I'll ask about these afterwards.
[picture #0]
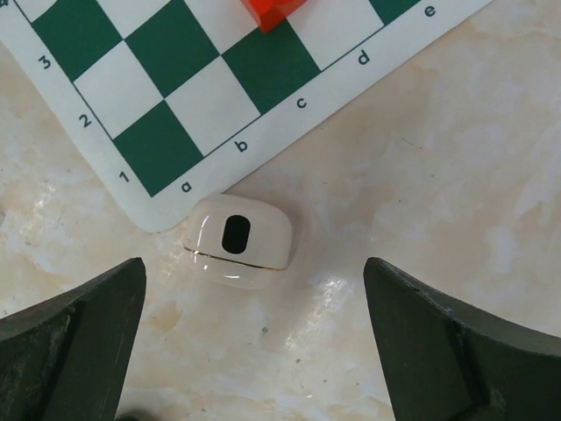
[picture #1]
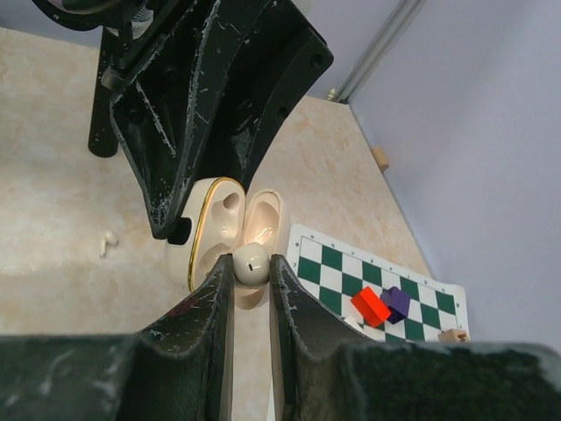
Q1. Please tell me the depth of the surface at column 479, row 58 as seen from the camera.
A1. 66.1 centimeters

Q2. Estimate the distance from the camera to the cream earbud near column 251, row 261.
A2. 14.2 centimeters

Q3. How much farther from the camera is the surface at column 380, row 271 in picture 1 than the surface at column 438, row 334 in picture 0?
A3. 53.3 centimeters

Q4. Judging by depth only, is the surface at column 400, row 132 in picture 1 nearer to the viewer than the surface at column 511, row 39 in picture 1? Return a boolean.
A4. false

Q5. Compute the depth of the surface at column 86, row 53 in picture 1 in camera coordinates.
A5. 60.7 centimeters

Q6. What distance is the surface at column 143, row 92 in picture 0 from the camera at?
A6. 19.7 centimeters

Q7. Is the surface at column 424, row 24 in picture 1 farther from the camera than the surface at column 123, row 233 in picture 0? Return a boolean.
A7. true

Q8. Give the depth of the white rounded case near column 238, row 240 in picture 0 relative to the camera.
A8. 18.3 centimeters

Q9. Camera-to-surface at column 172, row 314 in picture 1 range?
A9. 8.9 centimeters

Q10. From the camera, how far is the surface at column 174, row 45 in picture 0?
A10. 19.3 centimeters

